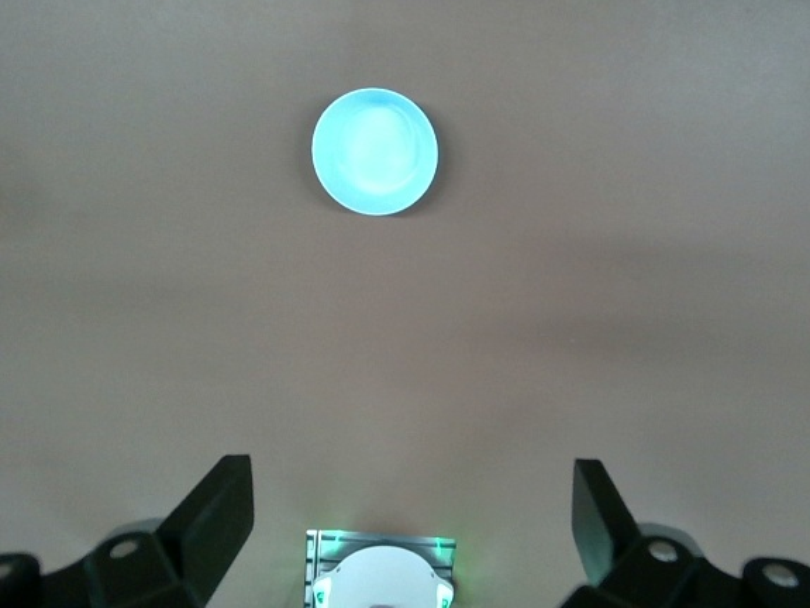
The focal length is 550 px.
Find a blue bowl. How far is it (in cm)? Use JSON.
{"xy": [374, 138], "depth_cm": 55.7}
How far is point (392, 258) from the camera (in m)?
0.599
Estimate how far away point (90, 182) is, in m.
0.560
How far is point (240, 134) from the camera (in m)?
0.553
